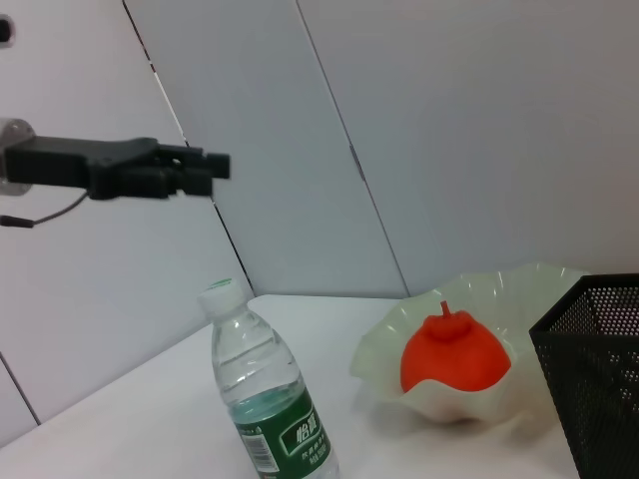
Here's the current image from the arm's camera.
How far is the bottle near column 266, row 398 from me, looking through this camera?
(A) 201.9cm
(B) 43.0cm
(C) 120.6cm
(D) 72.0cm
(B)
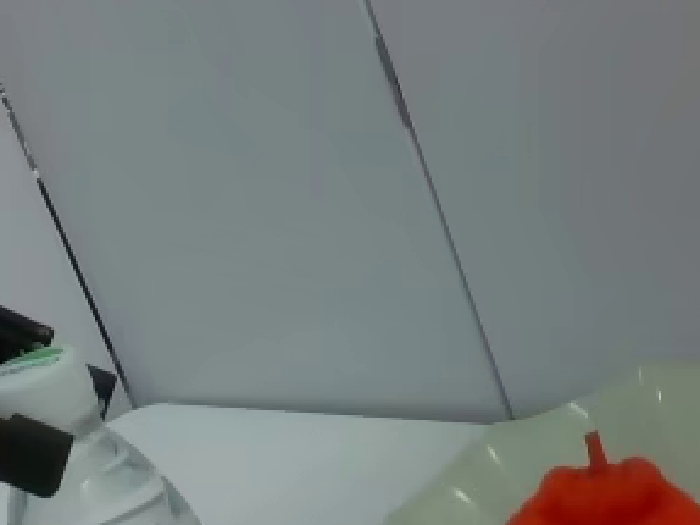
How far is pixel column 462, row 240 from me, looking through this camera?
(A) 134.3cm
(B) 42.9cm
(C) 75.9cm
(C)
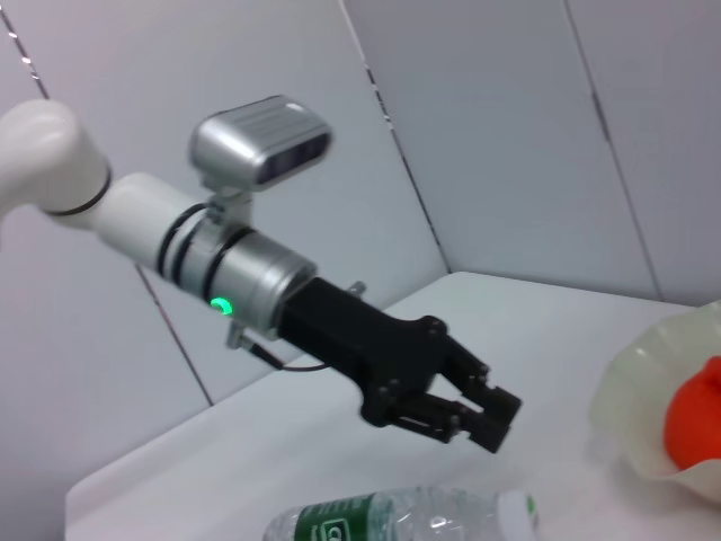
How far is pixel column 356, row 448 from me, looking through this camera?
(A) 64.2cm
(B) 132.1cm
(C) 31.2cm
(A)
